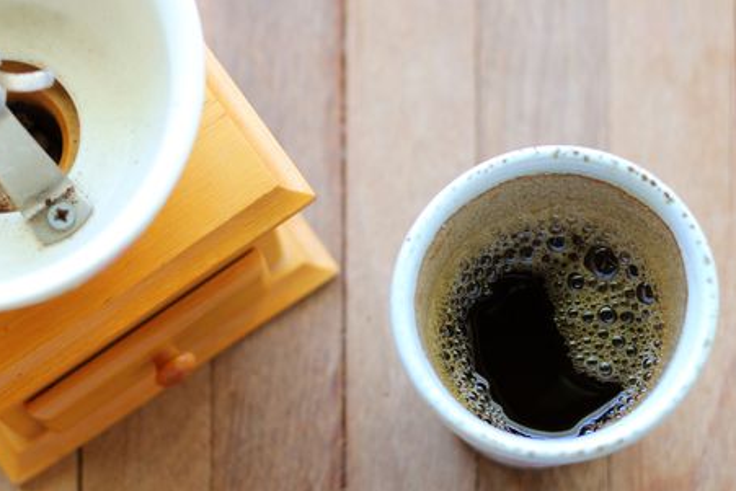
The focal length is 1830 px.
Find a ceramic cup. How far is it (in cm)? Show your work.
Pixel: (674, 364)
Edges: (397, 348), (713, 263)
Size in the image = √((713 − 397)² + (348 − 263)²) = 327 px
Actual size ≈ 8.2 cm
Depth = focal length × actual size ÷ size in the image = 1830 × 8.2 ÷ 327 = 45.9 cm
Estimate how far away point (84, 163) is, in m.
0.473
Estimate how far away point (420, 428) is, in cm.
57.2
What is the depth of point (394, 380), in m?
0.573
